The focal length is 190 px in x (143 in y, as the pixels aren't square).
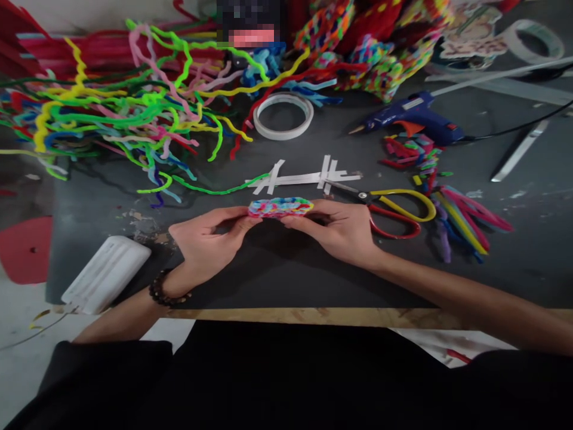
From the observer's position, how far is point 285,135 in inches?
11.88

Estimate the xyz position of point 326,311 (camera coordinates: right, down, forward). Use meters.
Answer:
(0.057, 0.190, 0.287)

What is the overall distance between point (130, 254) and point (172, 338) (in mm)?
1138

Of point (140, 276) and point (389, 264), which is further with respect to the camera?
point (140, 276)

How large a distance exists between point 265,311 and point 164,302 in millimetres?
145

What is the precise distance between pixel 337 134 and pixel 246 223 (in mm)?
239

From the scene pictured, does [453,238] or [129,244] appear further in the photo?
[453,238]

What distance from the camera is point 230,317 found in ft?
0.89

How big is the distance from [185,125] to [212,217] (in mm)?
201

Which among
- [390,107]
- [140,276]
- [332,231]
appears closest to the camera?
[332,231]

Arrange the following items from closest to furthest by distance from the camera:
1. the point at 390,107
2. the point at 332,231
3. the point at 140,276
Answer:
1. the point at 332,231
2. the point at 140,276
3. the point at 390,107

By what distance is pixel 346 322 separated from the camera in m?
0.29

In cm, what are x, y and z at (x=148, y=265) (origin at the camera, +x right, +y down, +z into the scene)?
(-22.3, 10.9, 27.1)

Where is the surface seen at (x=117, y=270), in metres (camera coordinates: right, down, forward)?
(-0.248, 0.108, 0.239)

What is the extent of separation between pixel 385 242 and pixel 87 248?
1.575ft

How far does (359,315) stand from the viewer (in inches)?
11.46

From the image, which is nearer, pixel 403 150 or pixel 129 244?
pixel 129 244

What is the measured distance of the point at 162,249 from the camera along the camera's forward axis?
0.901 feet

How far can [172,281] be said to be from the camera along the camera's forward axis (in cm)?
21.5

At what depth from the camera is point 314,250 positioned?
293 mm

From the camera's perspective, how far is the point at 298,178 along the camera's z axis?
0.978ft

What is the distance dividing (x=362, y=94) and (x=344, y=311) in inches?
17.35

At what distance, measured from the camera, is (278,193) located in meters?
0.30
